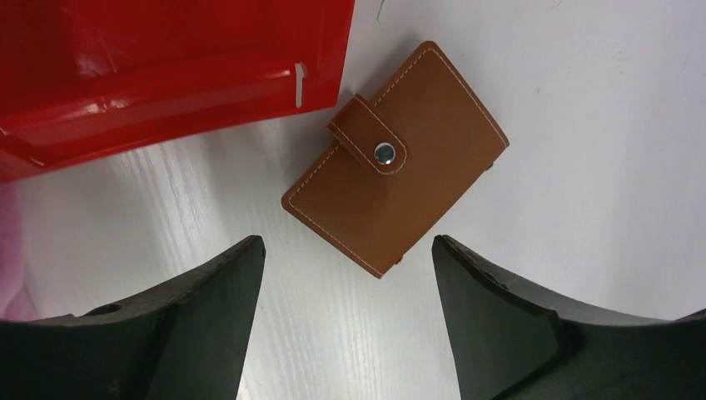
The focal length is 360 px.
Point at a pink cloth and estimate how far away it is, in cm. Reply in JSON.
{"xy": [18, 310], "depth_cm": 15.3}
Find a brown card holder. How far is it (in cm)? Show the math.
Position in the image: (420, 137)
Edge pixels: (320, 235), (467, 85)
Apparent span = √((467 − 320)² + (235 − 85)²) = 210 px
Actual span ≈ 10.4 cm
Distance = focal length × actual span / apparent span = 360 × 10.4 / 210 = 17.8 cm
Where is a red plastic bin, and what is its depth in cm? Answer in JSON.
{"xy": [141, 100], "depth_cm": 11.4}
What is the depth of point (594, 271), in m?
0.283
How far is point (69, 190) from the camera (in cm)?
15.3
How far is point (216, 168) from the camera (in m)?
0.169
